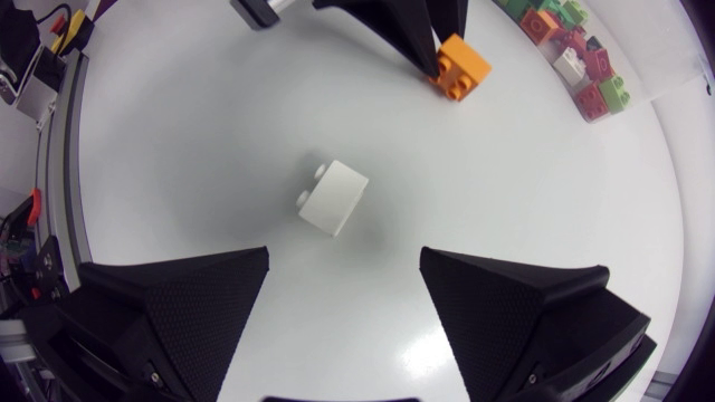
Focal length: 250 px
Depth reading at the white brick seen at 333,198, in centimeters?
The range from the camera to the white brick seen at 333,198 is 11.5 cm.
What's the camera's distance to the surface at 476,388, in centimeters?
The depth at the surface at 476,388 is 5.2 cm.
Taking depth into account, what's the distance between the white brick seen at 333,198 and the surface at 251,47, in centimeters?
A string stretched from the white brick seen at 333,198 to the surface at 251,47 would measure 14.5 cm.
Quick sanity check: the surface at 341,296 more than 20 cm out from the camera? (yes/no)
No.
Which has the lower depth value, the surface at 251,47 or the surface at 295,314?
For the surface at 251,47 versus the surface at 295,314, closer to the camera is the surface at 295,314.
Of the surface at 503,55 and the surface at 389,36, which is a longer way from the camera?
Comparing how far the surface at 503,55 and the surface at 389,36 are from the camera, the farther is the surface at 503,55.
